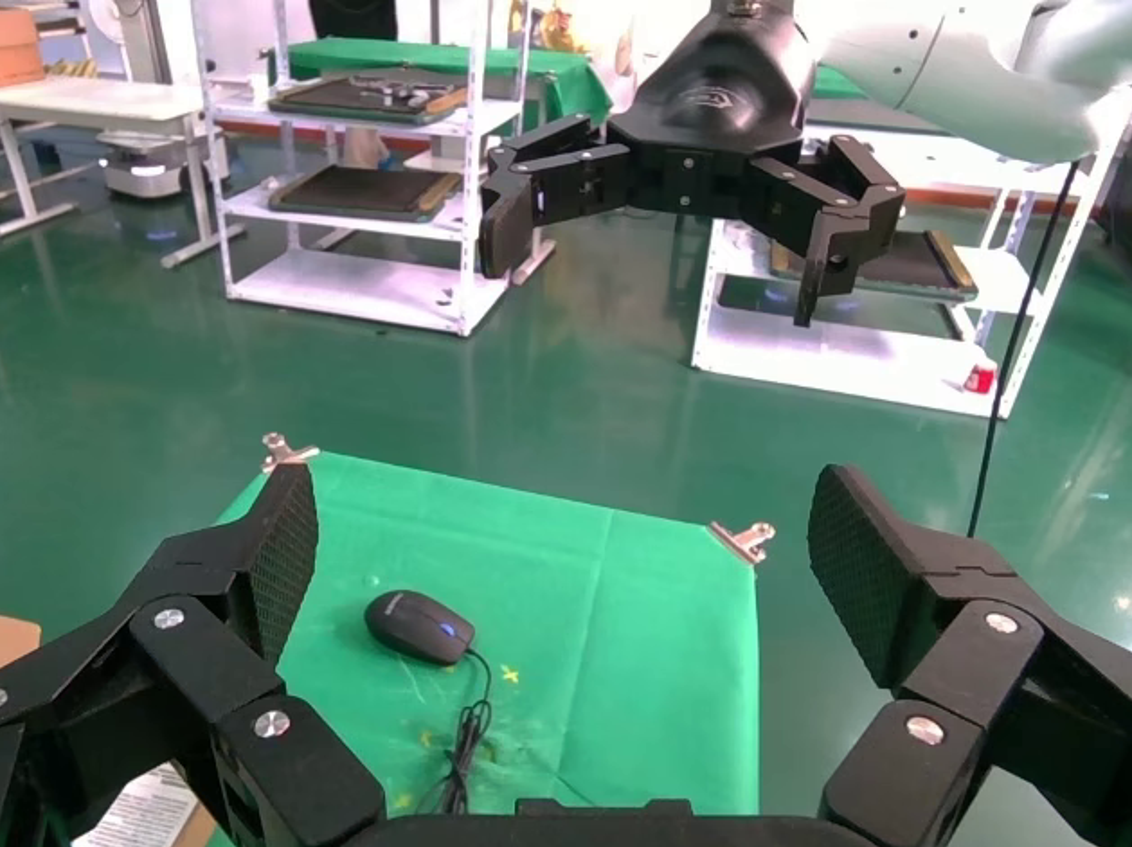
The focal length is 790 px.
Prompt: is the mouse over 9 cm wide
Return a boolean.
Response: False

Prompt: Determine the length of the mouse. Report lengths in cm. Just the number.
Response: 10.1

